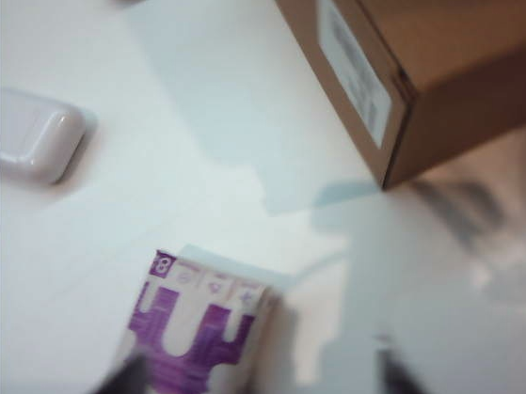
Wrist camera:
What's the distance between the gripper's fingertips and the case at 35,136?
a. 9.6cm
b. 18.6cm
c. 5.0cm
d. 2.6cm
b
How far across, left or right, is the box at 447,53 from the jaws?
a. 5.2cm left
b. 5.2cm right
b
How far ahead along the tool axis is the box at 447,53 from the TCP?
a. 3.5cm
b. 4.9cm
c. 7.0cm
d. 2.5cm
c
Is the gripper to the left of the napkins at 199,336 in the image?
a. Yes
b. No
b
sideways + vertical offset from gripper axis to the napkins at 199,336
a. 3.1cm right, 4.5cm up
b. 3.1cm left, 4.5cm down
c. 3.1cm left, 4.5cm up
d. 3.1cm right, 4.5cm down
b
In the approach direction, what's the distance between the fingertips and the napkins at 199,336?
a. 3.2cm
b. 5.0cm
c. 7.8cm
b
